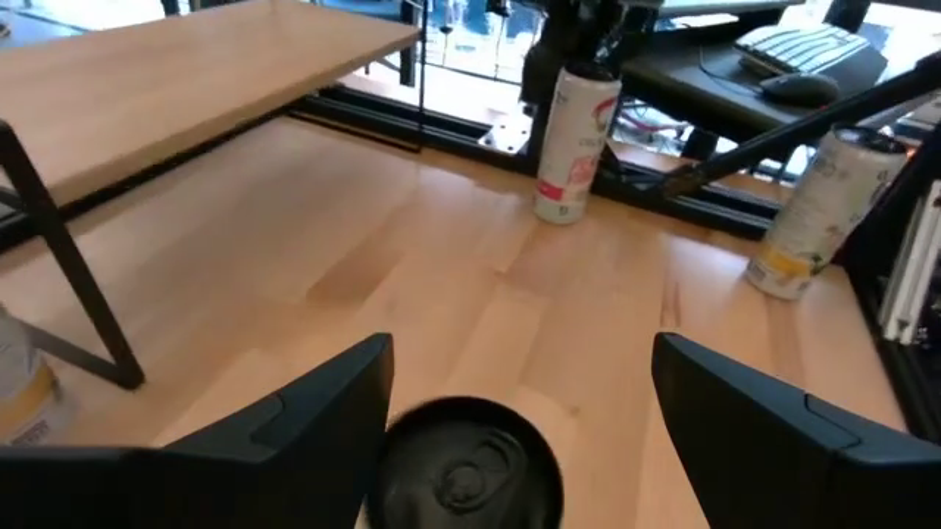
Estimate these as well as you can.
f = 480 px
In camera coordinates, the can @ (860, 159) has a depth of 36.7 cm.
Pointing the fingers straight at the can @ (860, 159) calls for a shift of 29.0 cm right and 1.1 cm up.
